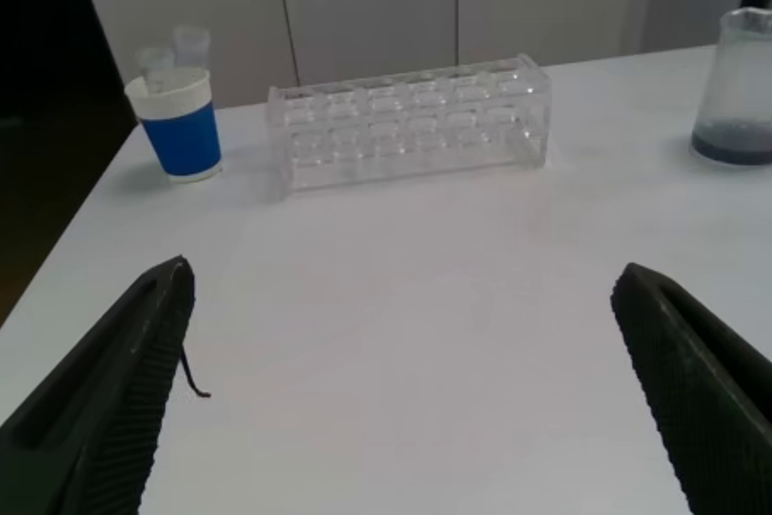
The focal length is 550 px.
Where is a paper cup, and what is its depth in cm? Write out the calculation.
Position in the image: (174, 113)
Opposite edges: (169, 91), (188, 181)
Size in the image = √((188 − 169)² + (181 − 91)²) = 92 px
Physical size ≈ 8.7 cm
Depth = focal length × physical size / size in the image = 550 × 8.7 / 92 = 52.0 cm
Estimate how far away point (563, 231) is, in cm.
41.2
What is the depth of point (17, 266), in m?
1.91
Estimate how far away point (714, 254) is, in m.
0.37
